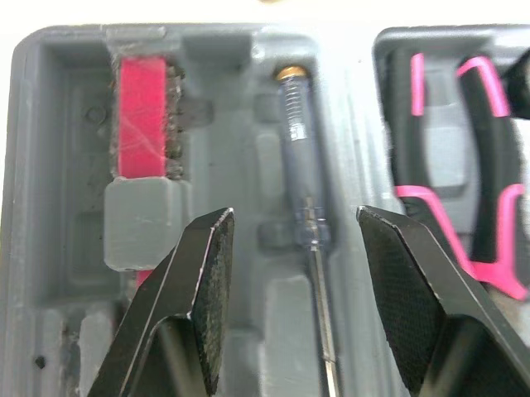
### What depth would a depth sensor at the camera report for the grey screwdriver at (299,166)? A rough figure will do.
0.13 m.

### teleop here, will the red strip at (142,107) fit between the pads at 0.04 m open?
Yes.

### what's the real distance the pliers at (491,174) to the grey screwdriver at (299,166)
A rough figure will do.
0.08 m.

